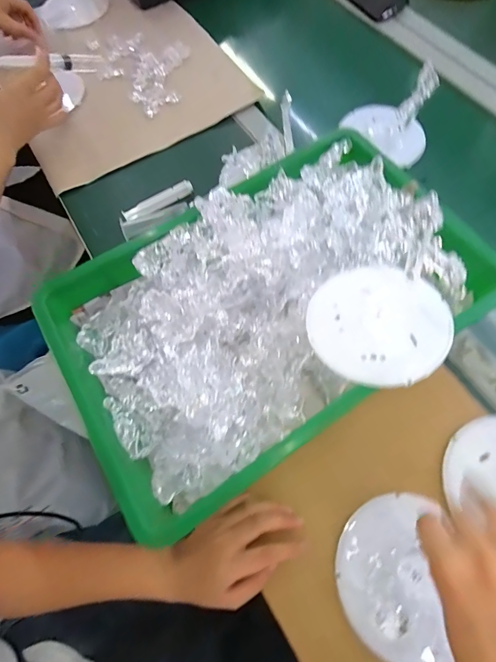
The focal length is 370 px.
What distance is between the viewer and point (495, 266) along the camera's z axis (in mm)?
357

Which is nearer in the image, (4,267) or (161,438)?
(161,438)

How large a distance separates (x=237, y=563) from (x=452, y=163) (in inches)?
34.23

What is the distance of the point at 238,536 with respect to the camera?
1.130 ft

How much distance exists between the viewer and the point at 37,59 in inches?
20.60

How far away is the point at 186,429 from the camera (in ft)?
1.207

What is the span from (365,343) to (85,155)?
1.895ft

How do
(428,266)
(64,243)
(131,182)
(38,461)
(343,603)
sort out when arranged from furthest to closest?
(38,461) > (64,243) > (131,182) > (343,603) > (428,266)

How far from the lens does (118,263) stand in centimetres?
39.9

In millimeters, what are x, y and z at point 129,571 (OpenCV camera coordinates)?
(-114, 231, 373)

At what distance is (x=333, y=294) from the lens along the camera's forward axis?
0.372 metres

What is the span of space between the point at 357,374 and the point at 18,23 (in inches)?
32.60

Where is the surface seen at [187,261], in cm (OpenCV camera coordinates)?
(-6.5, -7.5, 39.8)

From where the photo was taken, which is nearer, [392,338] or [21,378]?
[392,338]

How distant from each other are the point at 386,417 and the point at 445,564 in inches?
7.52

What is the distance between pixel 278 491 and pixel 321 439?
67 millimetres

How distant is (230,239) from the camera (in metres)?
0.372

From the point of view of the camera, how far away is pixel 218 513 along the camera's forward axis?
0.363 m

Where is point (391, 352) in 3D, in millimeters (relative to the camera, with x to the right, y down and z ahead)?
(129, 18, 331)

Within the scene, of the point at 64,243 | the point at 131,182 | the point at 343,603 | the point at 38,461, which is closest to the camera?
the point at 343,603

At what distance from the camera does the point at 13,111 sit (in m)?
0.522

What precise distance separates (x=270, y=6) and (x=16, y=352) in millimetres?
932
